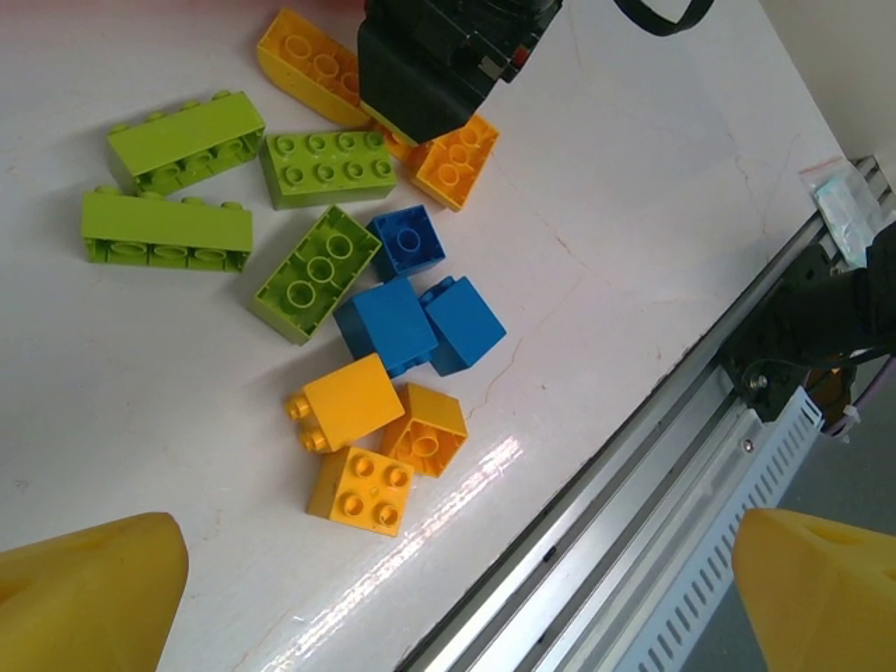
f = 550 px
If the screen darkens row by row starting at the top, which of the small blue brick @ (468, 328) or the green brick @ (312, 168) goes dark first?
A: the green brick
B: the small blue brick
A
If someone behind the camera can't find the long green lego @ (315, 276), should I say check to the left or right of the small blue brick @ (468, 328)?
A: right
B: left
B
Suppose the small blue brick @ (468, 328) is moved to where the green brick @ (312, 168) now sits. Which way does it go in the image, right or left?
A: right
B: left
B
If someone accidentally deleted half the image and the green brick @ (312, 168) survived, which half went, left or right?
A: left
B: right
B
